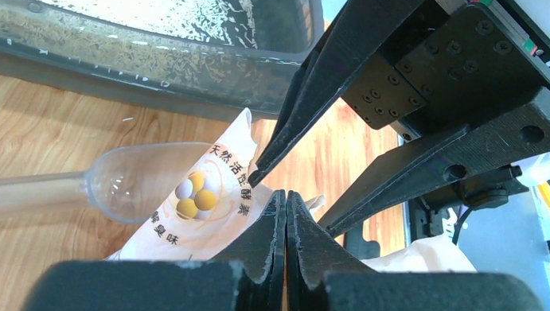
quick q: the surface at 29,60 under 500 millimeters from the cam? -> yes
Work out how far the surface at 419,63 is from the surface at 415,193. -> around 5.8 centimeters
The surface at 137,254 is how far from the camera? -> around 15.3 centimeters
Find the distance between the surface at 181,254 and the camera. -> around 15.2 centimeters
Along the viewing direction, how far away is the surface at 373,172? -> around 18.3 centimeters
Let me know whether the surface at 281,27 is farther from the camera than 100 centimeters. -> no
